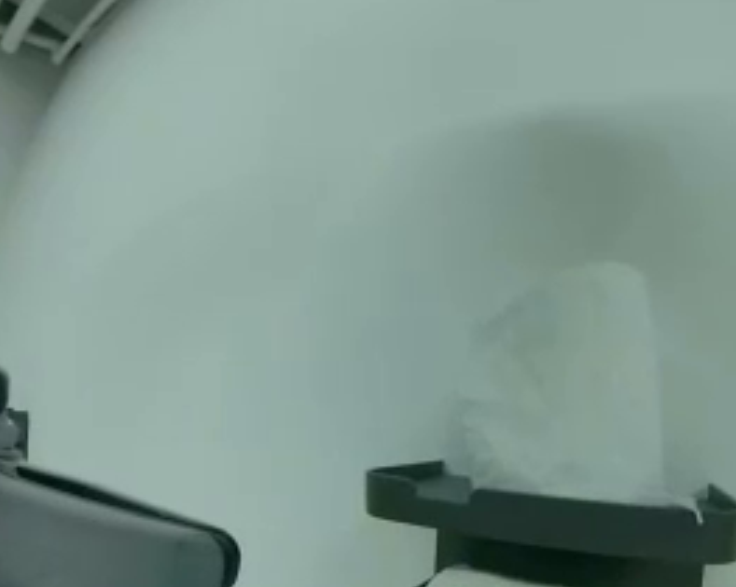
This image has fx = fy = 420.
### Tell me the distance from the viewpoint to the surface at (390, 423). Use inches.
About 11 inches from the camera.

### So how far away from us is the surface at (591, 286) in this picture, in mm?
About 161 millimetres from the camera.

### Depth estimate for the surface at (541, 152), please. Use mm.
Around 284 millimetres.

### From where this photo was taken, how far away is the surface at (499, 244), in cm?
Roughly 28 centimetres.

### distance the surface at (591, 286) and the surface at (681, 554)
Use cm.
My estimate is 11 centimetres.

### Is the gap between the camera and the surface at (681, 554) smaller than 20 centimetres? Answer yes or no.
yes

